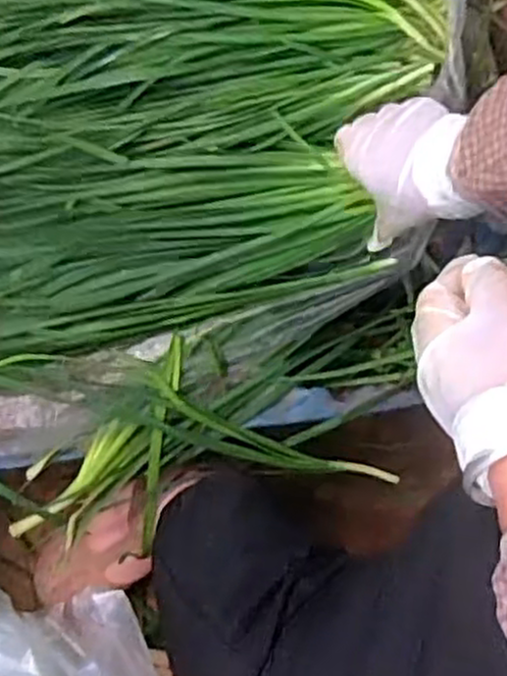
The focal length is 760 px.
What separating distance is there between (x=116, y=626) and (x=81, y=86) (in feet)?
1.360

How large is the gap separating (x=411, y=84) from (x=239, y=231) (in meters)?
0.173

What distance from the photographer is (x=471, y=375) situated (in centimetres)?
32.8

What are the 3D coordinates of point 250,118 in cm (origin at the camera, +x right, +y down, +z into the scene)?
(-0.3, -16.7, 58.9)

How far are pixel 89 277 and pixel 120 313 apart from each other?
1.47 inches

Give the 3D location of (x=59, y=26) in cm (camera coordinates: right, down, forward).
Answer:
(-15.0, -23.9, 59.3)

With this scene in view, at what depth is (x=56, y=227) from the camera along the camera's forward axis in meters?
0.588

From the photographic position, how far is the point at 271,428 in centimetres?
60.0

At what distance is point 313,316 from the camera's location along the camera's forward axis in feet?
1.960

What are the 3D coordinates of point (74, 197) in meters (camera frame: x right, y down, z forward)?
(-0.140, -0.108, 0.592)

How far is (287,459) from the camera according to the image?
599 millimetres

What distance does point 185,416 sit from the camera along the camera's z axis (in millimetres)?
578

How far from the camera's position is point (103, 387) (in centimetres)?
57.7

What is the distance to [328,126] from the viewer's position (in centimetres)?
59.6

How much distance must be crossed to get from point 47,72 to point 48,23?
3.6 cm

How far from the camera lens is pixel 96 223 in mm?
587

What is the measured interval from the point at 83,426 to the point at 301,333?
0.182 metres
